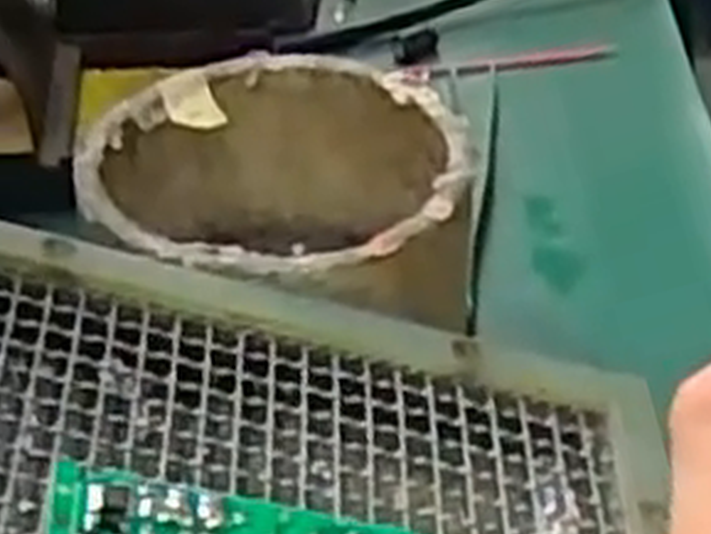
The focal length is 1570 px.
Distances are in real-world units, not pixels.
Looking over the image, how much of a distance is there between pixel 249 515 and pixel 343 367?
7.2cm

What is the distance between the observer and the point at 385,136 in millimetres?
390

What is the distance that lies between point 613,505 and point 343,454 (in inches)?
2.10

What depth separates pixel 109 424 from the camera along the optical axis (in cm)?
28.3

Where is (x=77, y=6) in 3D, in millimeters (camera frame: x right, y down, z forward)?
(-89, -83, 501)

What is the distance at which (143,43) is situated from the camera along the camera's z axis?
1.565 ft

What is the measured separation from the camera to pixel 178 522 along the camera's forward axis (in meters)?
0.24

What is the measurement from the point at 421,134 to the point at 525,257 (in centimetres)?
5.5

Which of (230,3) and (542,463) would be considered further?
(230,3)

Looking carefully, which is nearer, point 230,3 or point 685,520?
point 685,520

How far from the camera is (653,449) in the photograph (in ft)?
1.03

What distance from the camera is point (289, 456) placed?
291 millimetres

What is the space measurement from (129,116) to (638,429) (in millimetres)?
138

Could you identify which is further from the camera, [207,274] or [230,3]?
[230,3]

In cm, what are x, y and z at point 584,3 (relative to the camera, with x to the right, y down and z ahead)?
(7.4, -8.6, 53.1)

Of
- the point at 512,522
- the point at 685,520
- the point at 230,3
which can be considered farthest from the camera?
the point at 230,3

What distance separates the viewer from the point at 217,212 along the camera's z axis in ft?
1.33

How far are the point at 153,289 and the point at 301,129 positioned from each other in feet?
0.33

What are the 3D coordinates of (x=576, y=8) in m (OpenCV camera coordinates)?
(0.071, -0.084, 0.529)

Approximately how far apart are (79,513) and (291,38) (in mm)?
295

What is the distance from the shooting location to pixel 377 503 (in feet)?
0.95

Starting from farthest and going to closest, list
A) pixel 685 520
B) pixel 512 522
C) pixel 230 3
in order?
pixel 230 3 → pixel 512 522 → pixel 685 520

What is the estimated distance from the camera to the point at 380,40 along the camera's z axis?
50.4 centimetres
